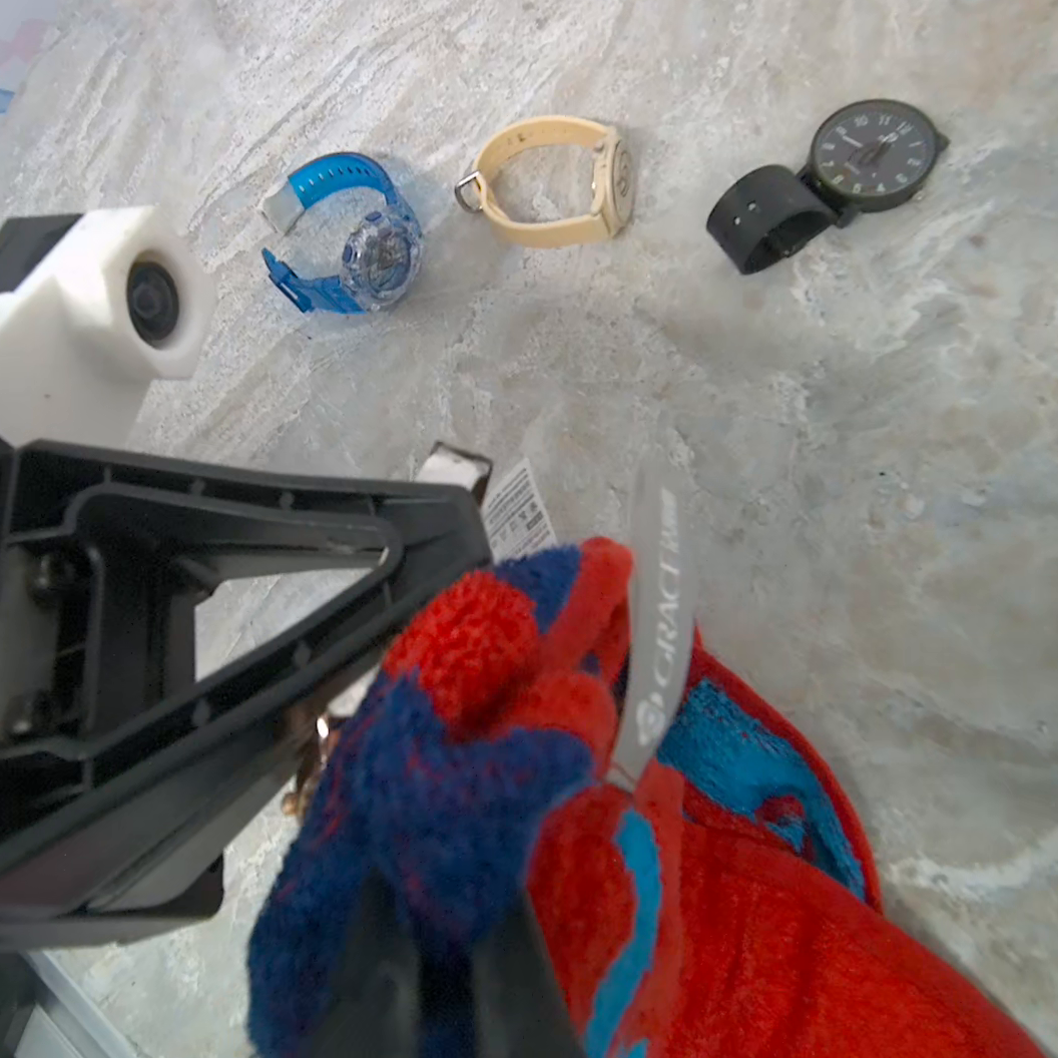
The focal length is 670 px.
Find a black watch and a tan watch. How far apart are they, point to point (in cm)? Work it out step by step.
Black watch: at (877, 142), depth ≈ 23.9 cm
Tan watch: at (555, 129), depth ≈ 28.8 cm
Difference in the image plane ≈ 11.1 cm
Depth difference = 28.8 − 23.9 = 4.9 cm
Straight-line distance = √(difference in the image plane² + depth difference²) = √(11.1² + 4.9²) = 12.1 cm
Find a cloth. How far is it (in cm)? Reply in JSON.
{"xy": [722, 944], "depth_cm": 19.6}
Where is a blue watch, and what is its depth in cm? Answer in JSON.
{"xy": [369, 284], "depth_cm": 29.5}
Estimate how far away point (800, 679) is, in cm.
21.6
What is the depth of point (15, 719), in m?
0.096
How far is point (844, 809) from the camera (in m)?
0.196
